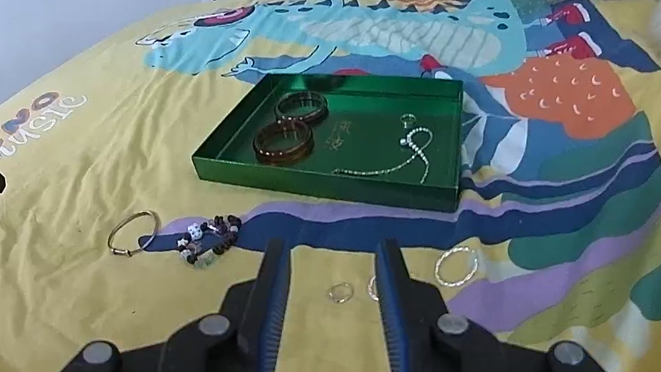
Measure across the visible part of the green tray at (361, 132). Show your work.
True size ≈ 31.0 cm
Opposite edges: (211, 132), (460, 145)
Apparent size = √((460 − 211)² + (145 − 132)²) = 249 px
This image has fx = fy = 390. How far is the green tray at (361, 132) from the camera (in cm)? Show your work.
Distance from the camera = focal length × true size / apparent size = 390 × 31.0 / 249 = 48.6 cm
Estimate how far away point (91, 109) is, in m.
0.682
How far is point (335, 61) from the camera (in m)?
0.681
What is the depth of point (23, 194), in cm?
46.0
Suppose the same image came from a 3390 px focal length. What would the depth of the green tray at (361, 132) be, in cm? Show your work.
Distance from the camera = focal length × true size / apparent size = 3390 × 31.0 / 249 = 422.0 cm
